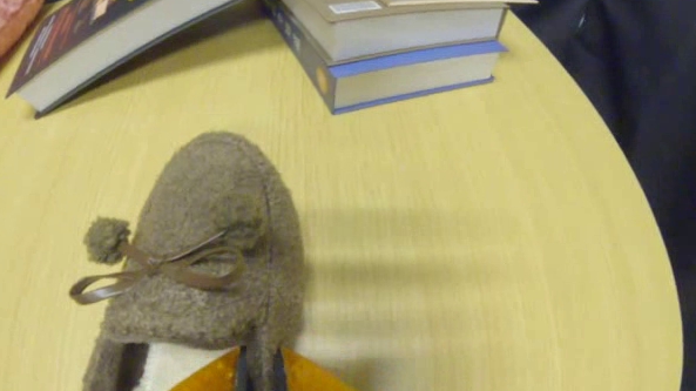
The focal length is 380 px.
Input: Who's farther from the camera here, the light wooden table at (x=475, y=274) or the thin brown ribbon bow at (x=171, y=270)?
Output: The farther one is the light wooden table.
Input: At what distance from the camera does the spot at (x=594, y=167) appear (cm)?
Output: 25.0 cm from the camera.
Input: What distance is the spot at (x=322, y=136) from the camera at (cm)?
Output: 24.8 cm from the camera.
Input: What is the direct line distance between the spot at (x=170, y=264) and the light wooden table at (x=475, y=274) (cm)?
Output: approx 15.6 cm
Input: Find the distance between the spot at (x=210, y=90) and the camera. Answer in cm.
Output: 26.9 cm or so.
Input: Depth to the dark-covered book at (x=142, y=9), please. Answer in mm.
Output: About 217 mm from the camera.
